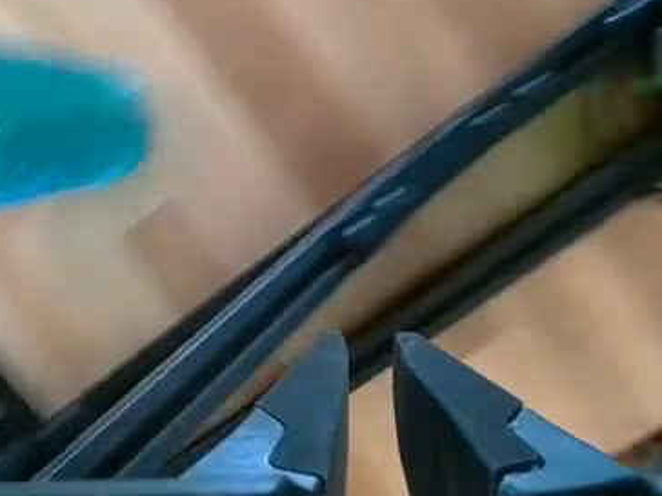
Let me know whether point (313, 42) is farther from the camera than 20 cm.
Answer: yes
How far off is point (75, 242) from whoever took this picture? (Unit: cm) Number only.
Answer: 29.5
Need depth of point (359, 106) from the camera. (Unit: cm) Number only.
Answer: 27.2
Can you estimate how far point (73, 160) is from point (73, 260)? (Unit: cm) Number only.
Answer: 10.3
